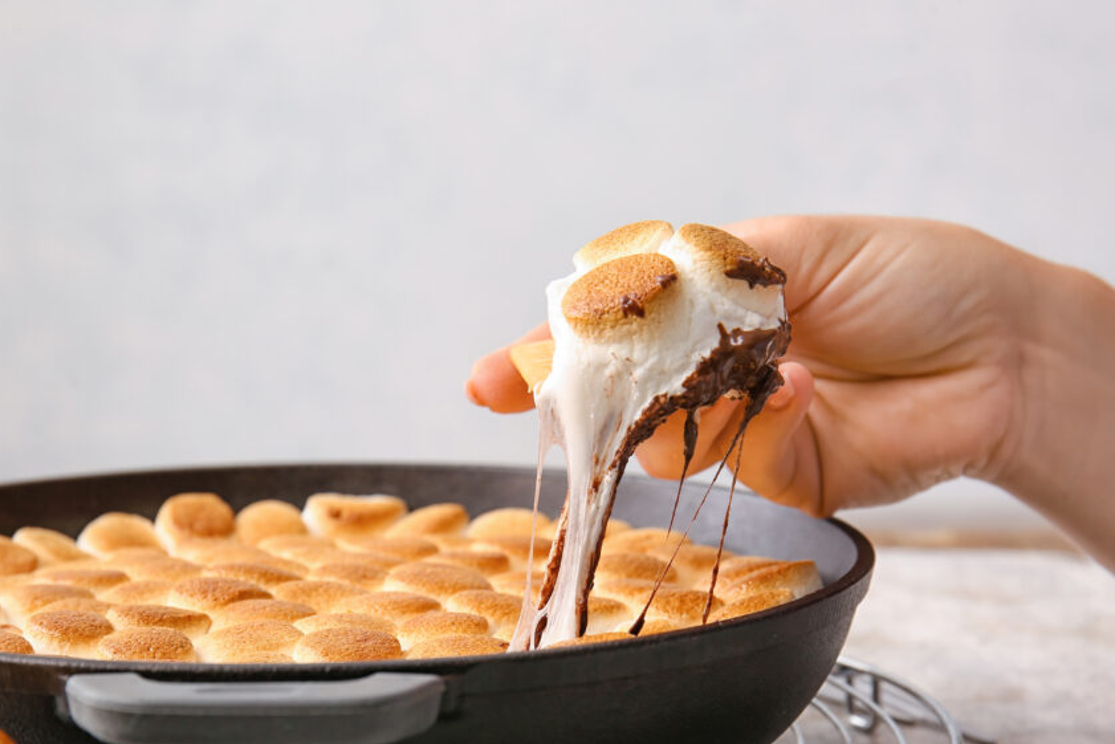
Q1. Estimate depth: the s'mores dip at pixel (284, 586). No need to be exact. Write numbers in words.
A1. twenty-two inches

Q2. distance from camera to the golden brown marshmallow at pixel (619, 293)? No need to be exact. Write numbers in words.
A2. eighteen inches

Q3. what is distance of the skillet handle at pixel (252, 712) to the camera
No need to be exact. Write numbers in words.
A3. sixteen inches

Q4. Tell me if the spot at (605, 679) is nearer to the camera than 8 inches. Reply YES or NO.
A4. NO

